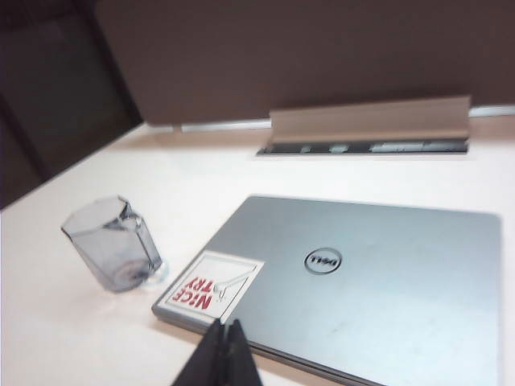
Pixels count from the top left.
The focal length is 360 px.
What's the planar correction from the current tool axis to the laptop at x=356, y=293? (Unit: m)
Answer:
0.095 right, 0.183 down
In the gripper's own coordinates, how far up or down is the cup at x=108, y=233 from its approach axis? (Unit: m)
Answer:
0.178 down
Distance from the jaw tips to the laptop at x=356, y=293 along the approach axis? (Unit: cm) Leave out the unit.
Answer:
18.6
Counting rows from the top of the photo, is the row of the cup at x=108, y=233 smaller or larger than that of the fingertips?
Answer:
smaller
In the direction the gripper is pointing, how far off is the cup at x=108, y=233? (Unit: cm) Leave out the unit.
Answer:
26.7
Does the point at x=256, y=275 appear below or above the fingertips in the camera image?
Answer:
above
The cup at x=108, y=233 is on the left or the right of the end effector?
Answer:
left
